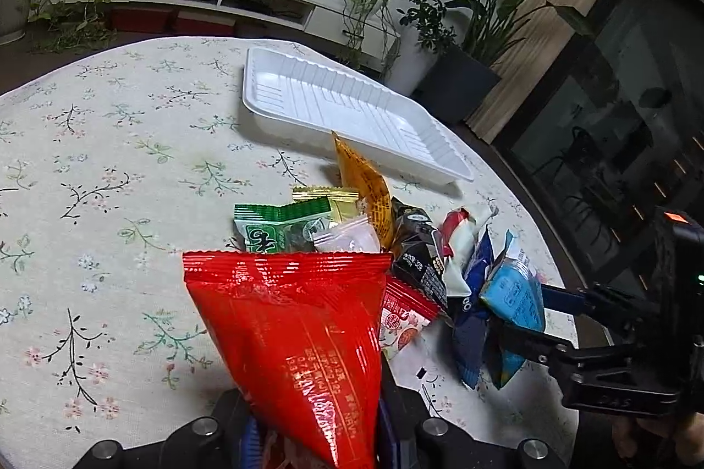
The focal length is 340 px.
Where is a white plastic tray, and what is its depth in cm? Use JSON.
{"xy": [303, 100], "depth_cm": 37.2}
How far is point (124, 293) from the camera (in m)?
0.157
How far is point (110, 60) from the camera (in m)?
0.279
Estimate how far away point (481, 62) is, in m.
1.650
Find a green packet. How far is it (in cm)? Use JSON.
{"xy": [269, 230], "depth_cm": 20.7}
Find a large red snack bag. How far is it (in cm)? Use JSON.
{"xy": [291, 324], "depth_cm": 9.0}
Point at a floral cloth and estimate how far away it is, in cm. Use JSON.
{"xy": [77, 185], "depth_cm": 17.9}
